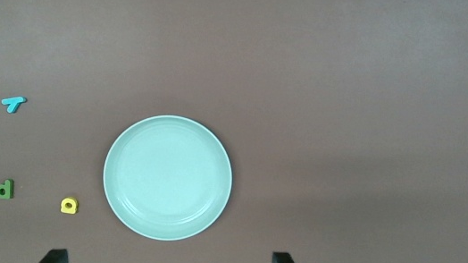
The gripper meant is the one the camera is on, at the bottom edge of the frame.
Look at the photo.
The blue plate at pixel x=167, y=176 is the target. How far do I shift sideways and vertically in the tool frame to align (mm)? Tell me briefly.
It's 31 millimetres to the left and 54 millimetres down.
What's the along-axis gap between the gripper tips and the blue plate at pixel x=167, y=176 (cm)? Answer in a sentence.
The axial distance from the jaws to the blue plate at pixel x=167, y=176 is 38.7 centimetres.
